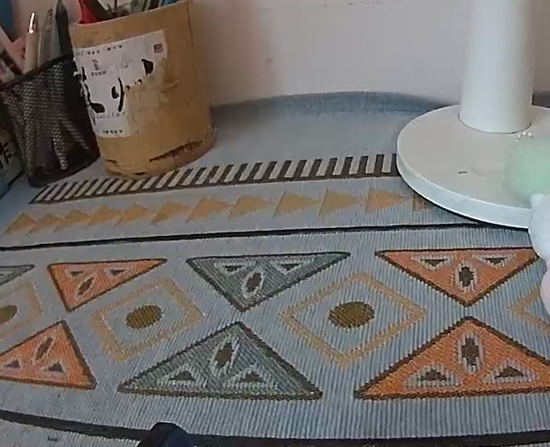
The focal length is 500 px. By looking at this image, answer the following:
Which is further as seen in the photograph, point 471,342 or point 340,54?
point 340,54

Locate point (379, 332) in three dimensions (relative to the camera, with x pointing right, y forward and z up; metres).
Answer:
(0.042, 0.196, -0.044)

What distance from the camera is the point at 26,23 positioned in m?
0.409

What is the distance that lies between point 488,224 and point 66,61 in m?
0.343

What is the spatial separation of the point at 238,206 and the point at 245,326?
10.4 centimetres

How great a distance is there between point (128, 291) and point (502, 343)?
0.600 feet

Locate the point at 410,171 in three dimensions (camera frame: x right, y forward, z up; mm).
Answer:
(75, 273, 30)

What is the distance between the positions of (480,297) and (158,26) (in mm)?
263

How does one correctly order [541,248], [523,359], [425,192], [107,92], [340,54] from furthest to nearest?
[340,54], [107,92], [425,192], [541,248], [523,359]

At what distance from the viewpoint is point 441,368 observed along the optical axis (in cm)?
17.3

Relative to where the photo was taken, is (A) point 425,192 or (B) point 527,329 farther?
(A) point 425,192

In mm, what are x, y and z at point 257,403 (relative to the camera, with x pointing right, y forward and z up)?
(-8, 178, -66)

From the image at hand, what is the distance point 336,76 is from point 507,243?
21.7cm

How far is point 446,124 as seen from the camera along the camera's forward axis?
1.041 feet

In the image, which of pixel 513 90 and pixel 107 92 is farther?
pixel 107 92

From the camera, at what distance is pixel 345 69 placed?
0.385m

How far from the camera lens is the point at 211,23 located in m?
0.385

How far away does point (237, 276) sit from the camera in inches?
9.60

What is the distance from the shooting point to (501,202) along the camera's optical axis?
9.07 inches

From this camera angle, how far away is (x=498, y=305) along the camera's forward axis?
19.4cm

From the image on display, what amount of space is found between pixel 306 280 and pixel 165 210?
4.90 inches

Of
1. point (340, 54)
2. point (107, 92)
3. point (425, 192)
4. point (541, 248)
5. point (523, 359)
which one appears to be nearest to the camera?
point (523, 359)

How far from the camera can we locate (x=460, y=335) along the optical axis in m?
0.186
